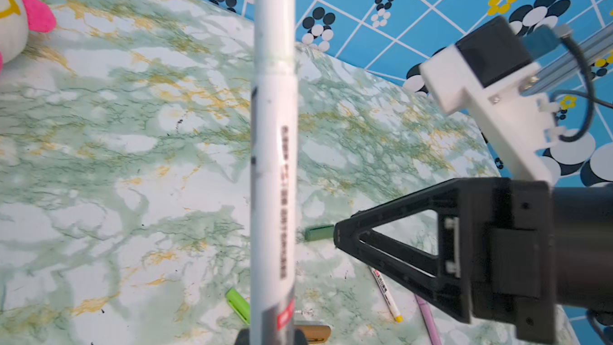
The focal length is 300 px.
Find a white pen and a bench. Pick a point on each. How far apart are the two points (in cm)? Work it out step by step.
White pen: at (274, 154), depth ≈ 6.7 cm
Bench: at (51, 224), depth ≈ 27.6 cm
Offset in the image plane ≈ 20.6 cm
Depth offset = 27.6 − 6.7 = 20.9 cm
Straight-line distance = √(offset in the image plane² + depth offset²) = √(20.6² + 20.9²) = 29.3 cm
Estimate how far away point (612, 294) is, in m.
0.133
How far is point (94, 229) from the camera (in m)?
0.290
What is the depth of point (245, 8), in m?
0.578
